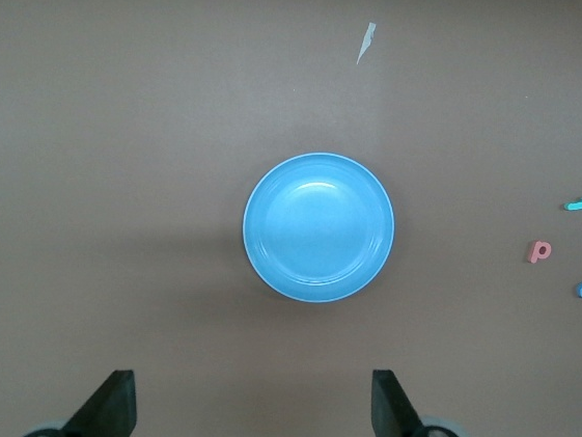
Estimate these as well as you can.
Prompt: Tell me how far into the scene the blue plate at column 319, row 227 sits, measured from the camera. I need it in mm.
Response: ~541 mm

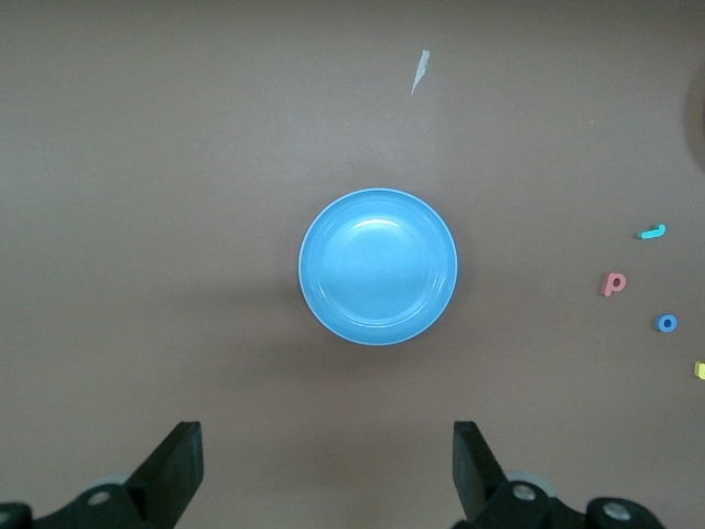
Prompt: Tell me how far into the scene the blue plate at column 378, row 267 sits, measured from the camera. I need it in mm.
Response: ~547 mm

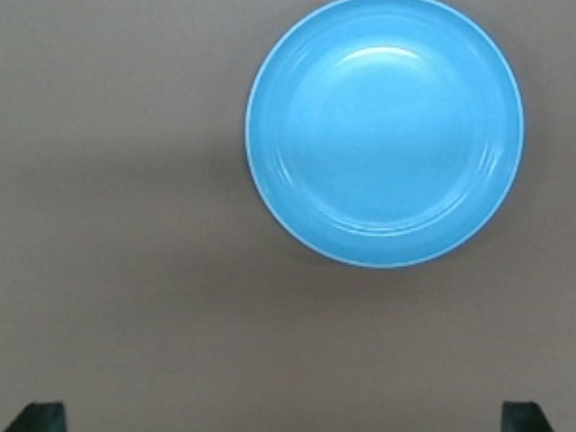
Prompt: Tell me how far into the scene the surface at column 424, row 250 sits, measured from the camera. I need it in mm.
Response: ~541 mm

